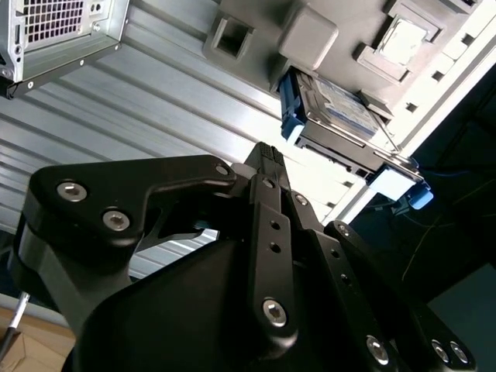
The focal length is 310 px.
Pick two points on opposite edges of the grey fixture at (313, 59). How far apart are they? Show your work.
True span ≈ 23.2 cm
Edge pixels: (209, 59), (432, 59)
Apparent span = 432 - 209 = 223 px
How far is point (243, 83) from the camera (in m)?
0.345
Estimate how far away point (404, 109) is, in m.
0.351
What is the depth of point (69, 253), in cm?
7.0
